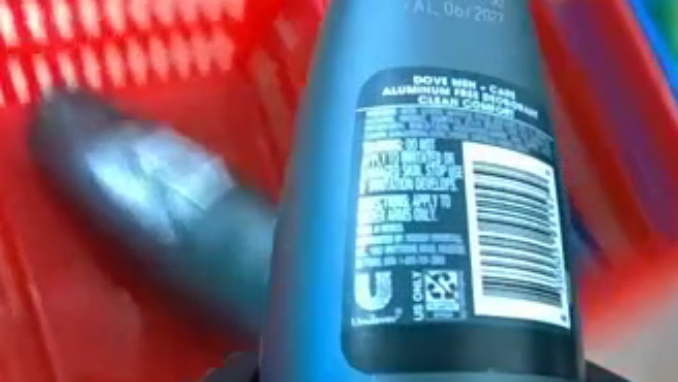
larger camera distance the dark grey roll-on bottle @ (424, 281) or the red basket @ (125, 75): The red basket
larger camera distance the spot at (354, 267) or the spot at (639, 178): The spot at (639, 178)
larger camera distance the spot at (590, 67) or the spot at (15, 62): The spot at (590, 67)
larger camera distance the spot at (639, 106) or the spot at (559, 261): The spot at (639, 106)
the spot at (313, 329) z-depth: 8.1 cm
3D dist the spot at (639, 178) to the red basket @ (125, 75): 19.6 cm
